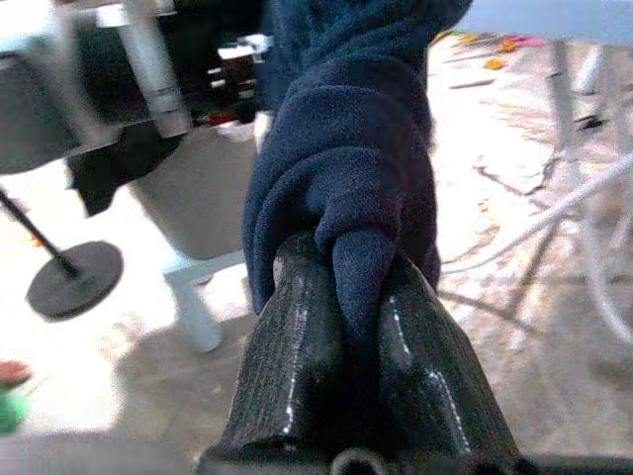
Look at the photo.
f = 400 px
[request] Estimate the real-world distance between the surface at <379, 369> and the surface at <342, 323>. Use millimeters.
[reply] 9 mm
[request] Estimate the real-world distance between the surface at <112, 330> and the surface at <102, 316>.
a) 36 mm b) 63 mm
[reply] b
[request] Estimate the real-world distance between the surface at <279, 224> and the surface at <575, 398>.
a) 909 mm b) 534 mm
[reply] a
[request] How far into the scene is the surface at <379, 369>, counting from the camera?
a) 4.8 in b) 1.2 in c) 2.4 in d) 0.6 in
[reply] c
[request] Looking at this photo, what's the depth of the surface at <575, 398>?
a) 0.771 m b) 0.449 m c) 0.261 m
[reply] a
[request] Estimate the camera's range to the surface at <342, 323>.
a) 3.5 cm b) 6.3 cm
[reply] b
